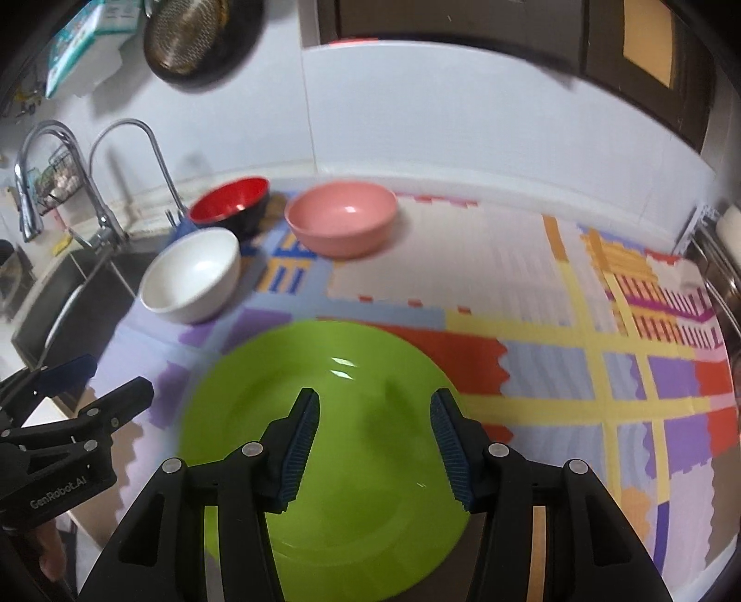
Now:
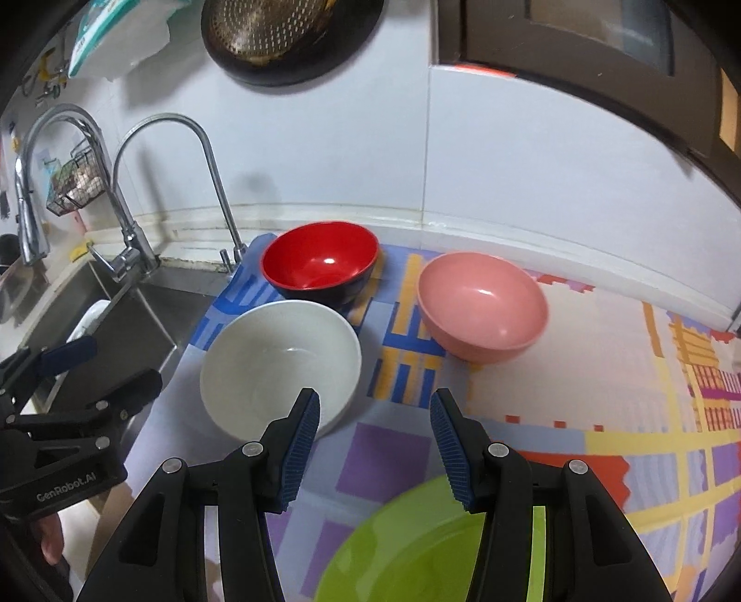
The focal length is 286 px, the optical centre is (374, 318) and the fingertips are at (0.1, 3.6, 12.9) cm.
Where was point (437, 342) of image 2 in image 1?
[310, 249]
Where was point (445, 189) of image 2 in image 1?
[328, 139]
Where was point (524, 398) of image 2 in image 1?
[379, 281]
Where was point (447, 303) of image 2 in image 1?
[314, 217]
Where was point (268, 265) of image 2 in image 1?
[194, 217]
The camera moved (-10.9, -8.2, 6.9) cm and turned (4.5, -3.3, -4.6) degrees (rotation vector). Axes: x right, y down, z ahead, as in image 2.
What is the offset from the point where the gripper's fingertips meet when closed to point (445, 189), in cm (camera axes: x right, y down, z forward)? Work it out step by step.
In image 1: (328, 139)
Lens distortion: too large to triangulate
Depth ≈ 30.0 cm
Right of the camera ≈ 8.2 cm
Down from the camera ≈ -14.9 cm
Offset = (right, down, depth) - fingertips = (8.2, -14.9, 30.0) - (0.1, 3.6, 12.9) = (8.1, -18.5, 17.1) cm
Between the fingers? no
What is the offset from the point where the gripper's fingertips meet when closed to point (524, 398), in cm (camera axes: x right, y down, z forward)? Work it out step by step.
In image 1: (379, 281)
Lens distortion: too large to triangulate
Depth ≈ 22.2 cm
Right of the camera ≈ 13.4 cm
Down from the camera ≈ 7.1 cm
Offset = (right, down, depth) - fingertips = (13.4, 7.1, 22.2) - (0.1, 3.6, 12.9) = (13.3, 3.5, 9.3) cm
Between the fingers? no
